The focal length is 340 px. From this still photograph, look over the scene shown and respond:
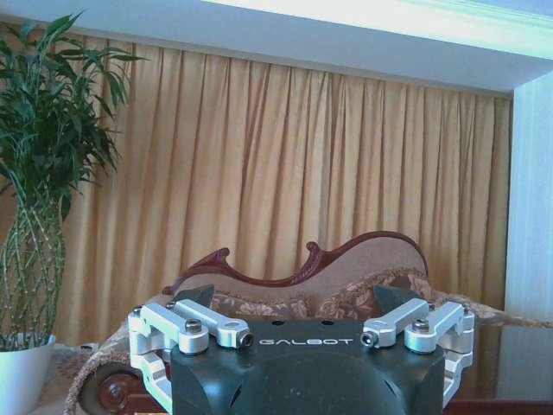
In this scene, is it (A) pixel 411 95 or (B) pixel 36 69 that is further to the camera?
(A) pixel 411 95

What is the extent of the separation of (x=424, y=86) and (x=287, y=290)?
218.2cm

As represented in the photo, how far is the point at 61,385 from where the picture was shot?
6.747ft

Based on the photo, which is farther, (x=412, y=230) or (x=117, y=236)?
(x=412, y=230)

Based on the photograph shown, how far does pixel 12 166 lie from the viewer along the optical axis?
175.4cm

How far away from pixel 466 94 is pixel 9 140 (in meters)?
3.40

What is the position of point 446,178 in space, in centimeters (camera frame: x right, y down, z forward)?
(148.0, -29.5, 298.5)

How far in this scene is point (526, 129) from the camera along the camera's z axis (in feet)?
8.15

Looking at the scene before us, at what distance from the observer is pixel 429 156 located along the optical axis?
2.95 meters

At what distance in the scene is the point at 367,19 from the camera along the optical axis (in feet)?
6.59

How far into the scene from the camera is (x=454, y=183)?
9.708 feet

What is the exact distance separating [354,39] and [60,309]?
8.964ft

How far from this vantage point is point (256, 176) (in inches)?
107.60

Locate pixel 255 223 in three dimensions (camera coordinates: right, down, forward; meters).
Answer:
(-0.180, 0.091, 2.707)

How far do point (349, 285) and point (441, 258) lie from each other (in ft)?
4.36

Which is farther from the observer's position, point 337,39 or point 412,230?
point 412,230

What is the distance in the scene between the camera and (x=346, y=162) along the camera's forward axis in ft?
9.26
